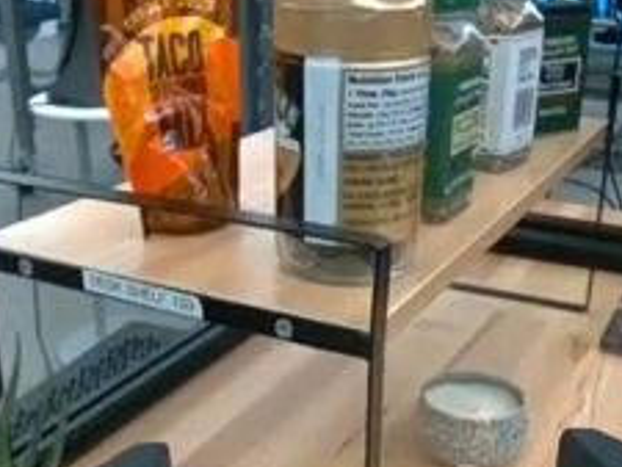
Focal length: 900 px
Is the camera more than 40 inches away from the surface at (161, 53)?
No
Is the camera more than 10 inches away from the surface at (142, 200)?
Yes
Is the camera more than 50 inches away from the surface at (515, 316)?
No
Is the camera more than 28 inches away from the surface at (324, 183)?
No
Is the camera more than 48 inches away from the surface at (40, 399)?
No
